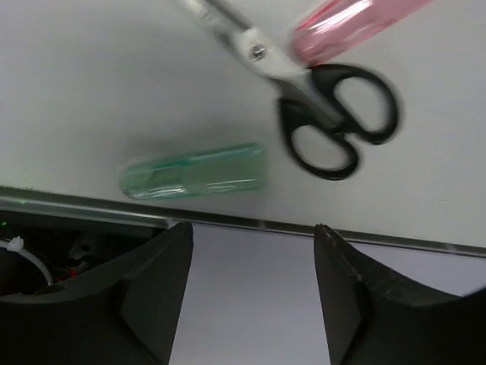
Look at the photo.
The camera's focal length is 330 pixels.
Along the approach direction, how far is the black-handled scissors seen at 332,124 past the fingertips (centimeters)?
6.2 cm in the pointing direction.

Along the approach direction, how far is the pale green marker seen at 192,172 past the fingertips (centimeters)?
4.4 cm in the pointing direction.

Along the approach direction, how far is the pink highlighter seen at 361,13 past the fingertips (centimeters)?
7.3 cm in the pointing direction.

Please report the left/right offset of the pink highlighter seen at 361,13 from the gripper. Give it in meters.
Close to 0.049 m right.

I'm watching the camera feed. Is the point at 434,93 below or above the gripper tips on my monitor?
In the shot, the point at 434,93 is above the gripper tips.

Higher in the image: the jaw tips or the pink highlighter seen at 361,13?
In the image, the pink highlighter seen at 361,13 appears higher than the jaw tips.

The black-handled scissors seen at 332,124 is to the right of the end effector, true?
Yes.

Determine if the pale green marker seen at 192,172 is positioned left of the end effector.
Yes.

